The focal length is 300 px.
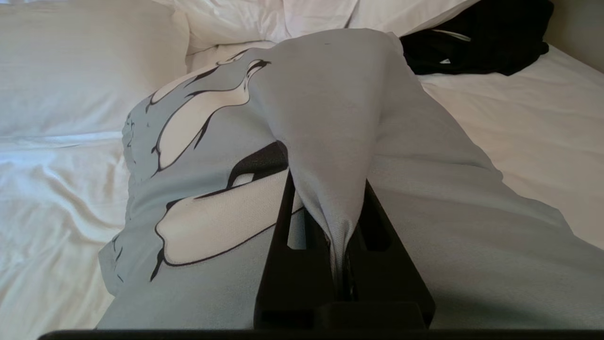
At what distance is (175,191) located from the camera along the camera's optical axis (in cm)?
16.7

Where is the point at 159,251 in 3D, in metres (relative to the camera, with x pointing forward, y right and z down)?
(0.140, -0.066, 0.037)

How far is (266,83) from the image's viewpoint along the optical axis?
0.16 m

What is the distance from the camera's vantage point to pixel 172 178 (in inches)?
6.82

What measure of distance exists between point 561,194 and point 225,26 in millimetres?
843

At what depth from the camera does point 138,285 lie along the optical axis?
0.13 metres

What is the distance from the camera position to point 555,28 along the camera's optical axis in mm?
762

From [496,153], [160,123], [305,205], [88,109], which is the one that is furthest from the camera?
[88,109]

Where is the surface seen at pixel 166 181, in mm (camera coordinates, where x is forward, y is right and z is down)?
(175, -79, 5)

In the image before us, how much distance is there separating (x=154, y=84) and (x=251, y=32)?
0.32 meters

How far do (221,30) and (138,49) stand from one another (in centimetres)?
24.3

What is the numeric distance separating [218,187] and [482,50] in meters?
0.77

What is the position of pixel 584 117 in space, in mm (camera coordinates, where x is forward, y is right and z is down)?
(577, 545, -106)

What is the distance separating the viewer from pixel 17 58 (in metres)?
0.62

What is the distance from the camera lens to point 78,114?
643mm

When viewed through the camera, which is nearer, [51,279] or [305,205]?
[305,205]

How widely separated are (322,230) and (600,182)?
2.020 ft

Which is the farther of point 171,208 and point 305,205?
point 171,208

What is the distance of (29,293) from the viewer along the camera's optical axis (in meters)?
0.44

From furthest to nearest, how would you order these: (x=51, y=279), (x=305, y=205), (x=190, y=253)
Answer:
(x=51, y=279) → (x=190, y=253) → (x=305, y=205)

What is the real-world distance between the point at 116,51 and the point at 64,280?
18.73 inches

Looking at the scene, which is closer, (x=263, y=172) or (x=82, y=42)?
(x=263, y=172)

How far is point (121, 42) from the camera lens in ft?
2.19
